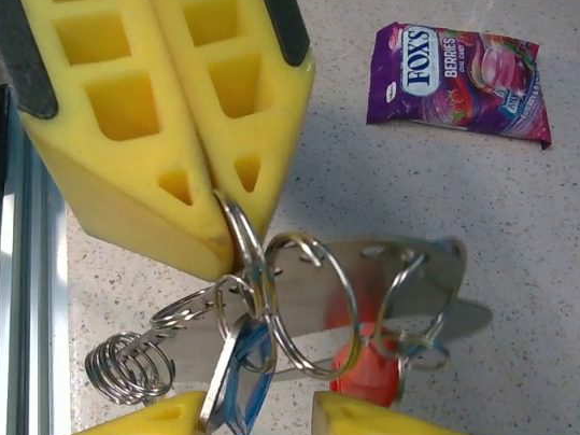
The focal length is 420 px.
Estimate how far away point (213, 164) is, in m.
0.070
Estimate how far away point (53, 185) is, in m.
0.347
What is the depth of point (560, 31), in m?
0.471
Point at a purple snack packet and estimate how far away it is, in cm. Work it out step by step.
Position in the image: (465, 80)
Endpoints: (371, 70), (541, 94)
Apparent size = √((541 - 371)² + (94 - 70)²) = 172 px
True size ≈ 15.6 cm
Distance from the camera = focal length · true size / apparent size = 420 · 15.6 / 172 = 38.1 cm
